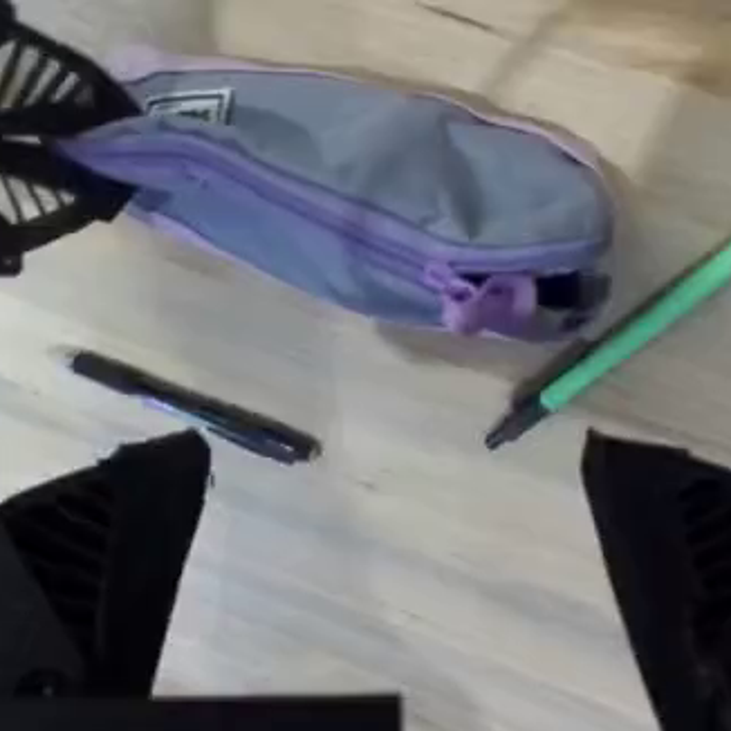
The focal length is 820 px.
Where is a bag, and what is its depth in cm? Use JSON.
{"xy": [406, 202], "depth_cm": 27.2}
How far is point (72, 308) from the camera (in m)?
0.406
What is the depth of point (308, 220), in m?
0.277
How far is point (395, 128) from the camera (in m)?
0.285
